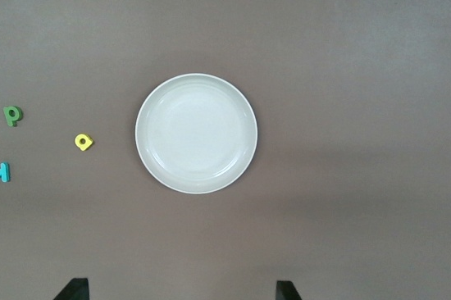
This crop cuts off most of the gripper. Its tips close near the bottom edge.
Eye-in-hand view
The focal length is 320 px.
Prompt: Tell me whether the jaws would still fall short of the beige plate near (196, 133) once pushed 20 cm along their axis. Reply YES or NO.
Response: YES.

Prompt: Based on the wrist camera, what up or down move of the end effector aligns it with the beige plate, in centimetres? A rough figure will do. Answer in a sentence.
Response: Relative to where the jaws point in the wrist view, the beige plate is 8 cm up.

